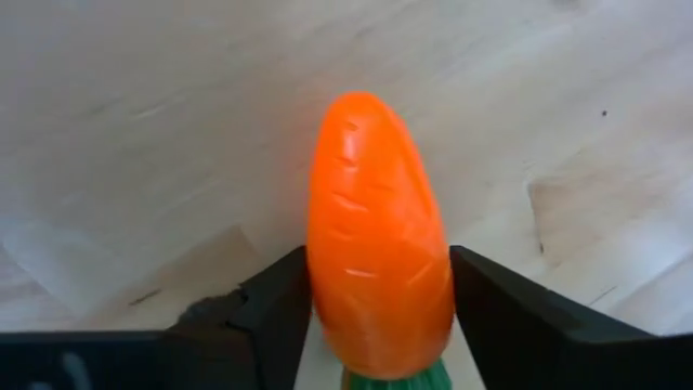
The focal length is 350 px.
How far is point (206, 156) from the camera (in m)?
0.09
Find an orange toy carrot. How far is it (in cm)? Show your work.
Location: (375, 249)
Edge pixels: (307, 249), (444, 237)
Apparent span = sqrt((444 - 307)**2 + (249 - 237)**2) = 138 px
Actual span ~ 3.6 cm
Depth = focal length * actual span / apparent span = 350 * 3.6 / 138 = 9.1 cm
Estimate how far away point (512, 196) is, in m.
0.13
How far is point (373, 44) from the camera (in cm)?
9.9
